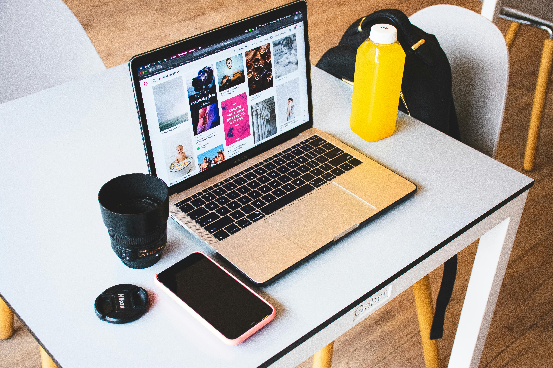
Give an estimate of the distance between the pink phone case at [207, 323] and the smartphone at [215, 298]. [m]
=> 0.039 m
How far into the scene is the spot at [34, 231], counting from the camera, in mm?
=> 976 mm
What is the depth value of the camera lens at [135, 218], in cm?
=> 86.2 cm
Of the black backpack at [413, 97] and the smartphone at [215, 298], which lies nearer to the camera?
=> the smartphone
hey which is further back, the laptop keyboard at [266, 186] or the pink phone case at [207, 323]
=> the laptop keyboard
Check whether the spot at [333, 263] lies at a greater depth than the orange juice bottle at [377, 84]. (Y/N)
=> N
